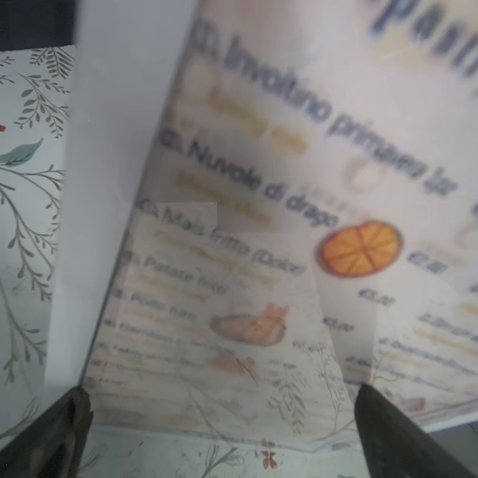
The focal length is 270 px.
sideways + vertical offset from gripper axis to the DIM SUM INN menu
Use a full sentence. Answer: Lining up the fingers on the DIM SUM INN menu means moving them 3.2 cm to the right and 6.5 cm up.
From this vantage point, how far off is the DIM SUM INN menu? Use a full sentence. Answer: The range from the camera to the DIM SUM INN menu is 5.9 cm.
